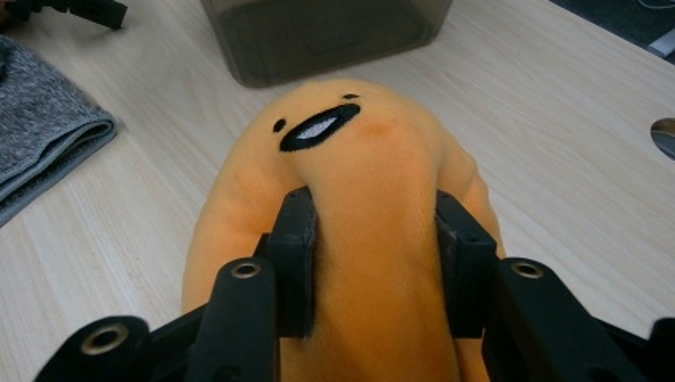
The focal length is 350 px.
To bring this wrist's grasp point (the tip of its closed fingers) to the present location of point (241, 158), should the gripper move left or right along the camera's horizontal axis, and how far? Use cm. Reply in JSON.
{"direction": "left", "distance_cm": 4.5}

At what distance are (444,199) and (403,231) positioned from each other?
20 mm

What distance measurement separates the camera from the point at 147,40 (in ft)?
1.04

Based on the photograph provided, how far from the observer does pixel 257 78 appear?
0.28 metres

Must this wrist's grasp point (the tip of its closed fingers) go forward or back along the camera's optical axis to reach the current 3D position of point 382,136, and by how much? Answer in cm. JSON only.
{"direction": "back", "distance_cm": 2.1}

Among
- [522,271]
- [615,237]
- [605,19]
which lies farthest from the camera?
[605,19]

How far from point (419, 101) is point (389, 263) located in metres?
0.23

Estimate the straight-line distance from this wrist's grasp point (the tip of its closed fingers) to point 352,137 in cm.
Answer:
2.9

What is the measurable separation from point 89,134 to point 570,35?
429 millimetres

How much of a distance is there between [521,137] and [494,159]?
0.03m

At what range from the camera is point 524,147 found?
0.861 ft

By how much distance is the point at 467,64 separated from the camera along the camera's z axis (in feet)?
1.01

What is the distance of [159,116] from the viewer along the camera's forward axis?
27.2cm

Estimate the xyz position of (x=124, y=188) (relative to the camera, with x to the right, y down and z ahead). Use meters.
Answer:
(-0.147, -0.001, 0.239)

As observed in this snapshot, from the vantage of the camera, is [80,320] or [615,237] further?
[615,237]

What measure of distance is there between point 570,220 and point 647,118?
0.432ft

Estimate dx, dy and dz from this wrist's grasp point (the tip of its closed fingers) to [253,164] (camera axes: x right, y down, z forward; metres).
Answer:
(-0.039, -0.016, 0.013)

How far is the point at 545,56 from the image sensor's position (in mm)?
316

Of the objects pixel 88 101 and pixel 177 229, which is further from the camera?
pixel 88 101

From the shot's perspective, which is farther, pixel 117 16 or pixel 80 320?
pixel 117 16

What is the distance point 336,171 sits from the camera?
0.09m

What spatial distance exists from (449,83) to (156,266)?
26.3cm

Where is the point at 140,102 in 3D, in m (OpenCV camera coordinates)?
(-0.159, -0.072, 0.279)

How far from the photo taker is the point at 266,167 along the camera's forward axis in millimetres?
121

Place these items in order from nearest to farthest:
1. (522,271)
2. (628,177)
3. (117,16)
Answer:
(522,271) → (628,177) → (117,16)

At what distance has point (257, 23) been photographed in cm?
23.6

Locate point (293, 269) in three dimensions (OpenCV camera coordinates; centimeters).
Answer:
(-0.9, 1.7, 7.6)
